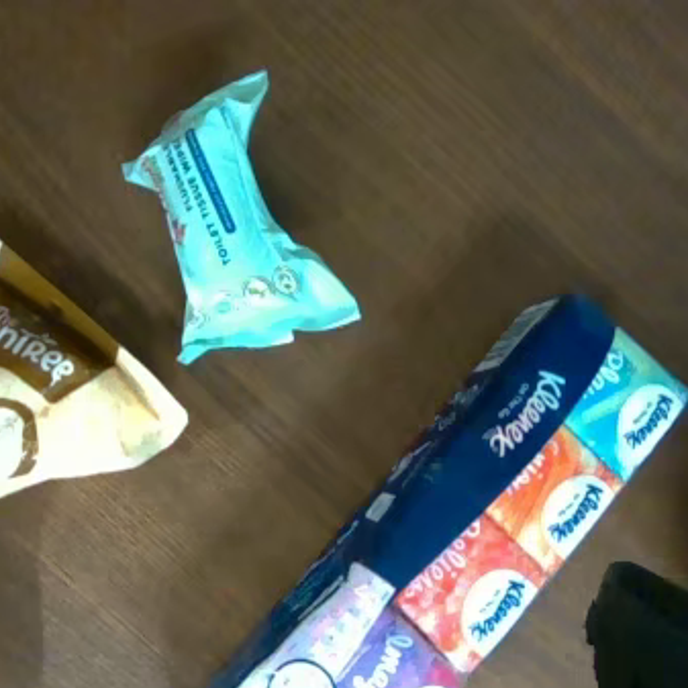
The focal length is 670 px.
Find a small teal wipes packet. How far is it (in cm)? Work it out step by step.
Location: (264, 292)
Edge pixels: (181, 113), (273, 344)
Span in the image = √((273 − 181)² + (344 − 113)²) = 249 px
Real span ≈ 11.0 cm
Distance = focal length × real span / span in the image = 670 × 11.0 / 249 = 29.6 cm
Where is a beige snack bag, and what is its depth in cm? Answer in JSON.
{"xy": [33, 407], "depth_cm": 27.1}
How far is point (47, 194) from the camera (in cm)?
32.0
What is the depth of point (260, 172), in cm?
33.6
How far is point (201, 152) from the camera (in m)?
0.282
